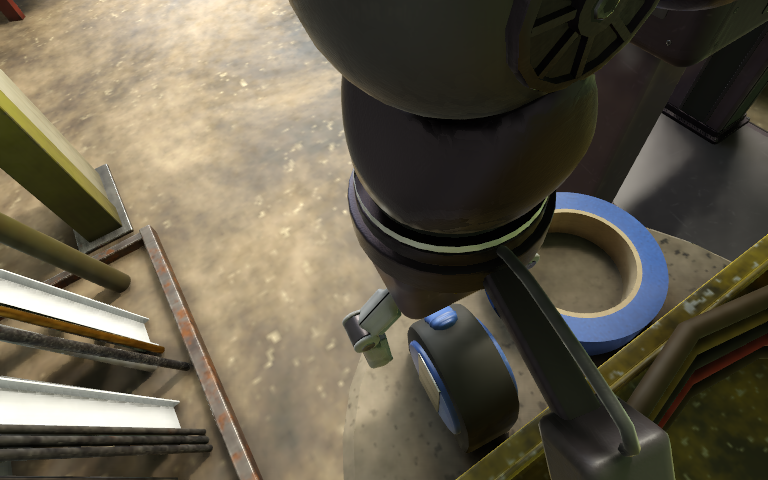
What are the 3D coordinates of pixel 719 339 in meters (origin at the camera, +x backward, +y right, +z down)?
(-0.192, 0.146, 0.043)

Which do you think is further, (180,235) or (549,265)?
(180,235)

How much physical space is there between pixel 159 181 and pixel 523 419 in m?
1.279

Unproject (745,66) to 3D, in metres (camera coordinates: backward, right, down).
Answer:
(-0.718, 0.587, -0.282)

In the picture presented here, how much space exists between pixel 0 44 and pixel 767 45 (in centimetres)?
244.7

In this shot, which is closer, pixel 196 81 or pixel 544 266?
pixel 544 266

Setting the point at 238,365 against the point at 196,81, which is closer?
the point at 238,365

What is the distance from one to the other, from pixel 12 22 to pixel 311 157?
1634mm

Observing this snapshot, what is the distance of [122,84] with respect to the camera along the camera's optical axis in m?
1.552

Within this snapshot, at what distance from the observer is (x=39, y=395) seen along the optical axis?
66.0cm

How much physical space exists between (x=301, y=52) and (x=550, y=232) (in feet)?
4.771

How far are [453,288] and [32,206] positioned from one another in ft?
5.023

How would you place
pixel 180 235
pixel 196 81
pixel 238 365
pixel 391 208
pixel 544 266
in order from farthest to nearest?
pixel 196 81 → pixel 180 235 → pixel 238 365 → pixel 544 266 → pixel 391 208

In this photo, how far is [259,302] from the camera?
1.030m

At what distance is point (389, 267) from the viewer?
5.55 inches

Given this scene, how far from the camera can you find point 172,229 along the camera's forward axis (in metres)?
1.173

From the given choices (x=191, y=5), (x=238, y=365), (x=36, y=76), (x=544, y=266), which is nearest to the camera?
(x=544, y=266)

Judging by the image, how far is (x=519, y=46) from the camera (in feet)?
0.211

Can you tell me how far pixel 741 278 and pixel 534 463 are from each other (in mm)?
141

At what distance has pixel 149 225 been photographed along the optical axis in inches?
44.77

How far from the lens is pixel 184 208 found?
1210mm

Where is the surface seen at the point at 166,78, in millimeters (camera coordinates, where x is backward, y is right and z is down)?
(-1548, -762, -565)

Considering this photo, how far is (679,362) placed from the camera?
0.589ft
